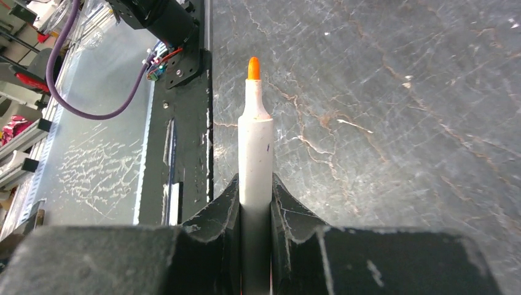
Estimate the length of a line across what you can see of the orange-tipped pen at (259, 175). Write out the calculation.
True size ≈ 1.2 cm
Endpoints: (239, 175), (272, 175)
Apparent size = 272 - 239 = 33 px
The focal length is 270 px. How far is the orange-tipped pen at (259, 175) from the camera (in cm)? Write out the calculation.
Distance from the camera = focal length · true size / apparent size = 270 · 1.2 / 33 = 9.8 cm
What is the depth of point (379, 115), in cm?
22.2
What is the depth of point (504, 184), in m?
0.164
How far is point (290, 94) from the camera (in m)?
0.282
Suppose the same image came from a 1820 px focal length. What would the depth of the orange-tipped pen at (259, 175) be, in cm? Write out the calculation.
Distance from the camera = focal length · true size / apparent size = 1820 · 1.2 / 33 = 66.2 cm
